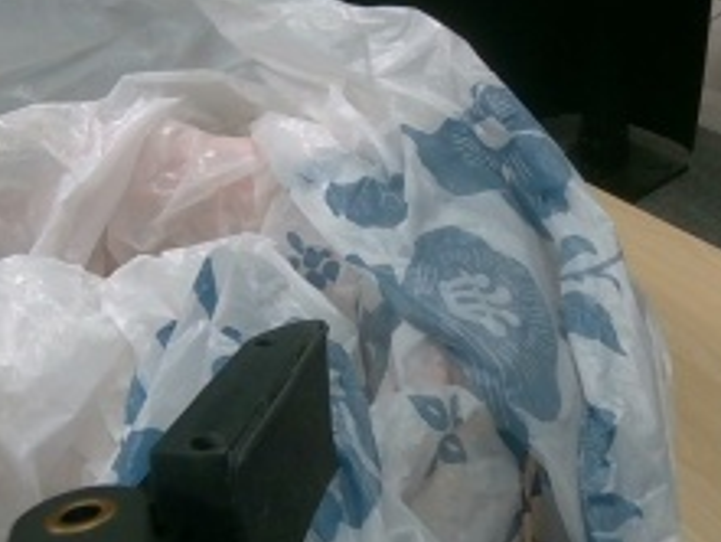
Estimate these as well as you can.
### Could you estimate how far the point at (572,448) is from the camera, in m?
0.171 m

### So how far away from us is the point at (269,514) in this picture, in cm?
7.6 cm

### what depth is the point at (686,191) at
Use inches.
63.9 in

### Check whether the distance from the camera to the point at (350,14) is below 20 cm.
No

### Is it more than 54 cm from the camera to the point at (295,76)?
No

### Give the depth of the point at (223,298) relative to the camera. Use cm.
16.8 cm

